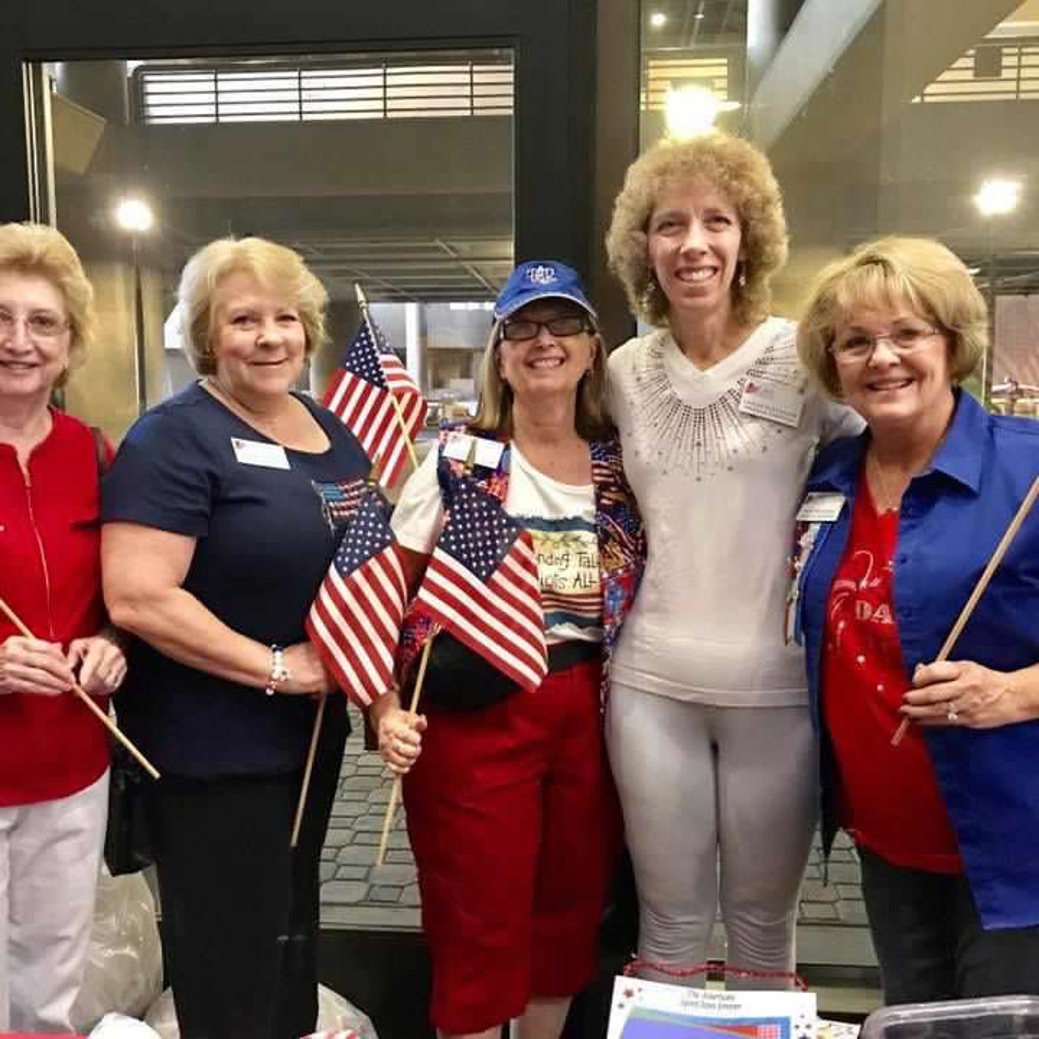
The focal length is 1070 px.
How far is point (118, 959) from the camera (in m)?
2.555
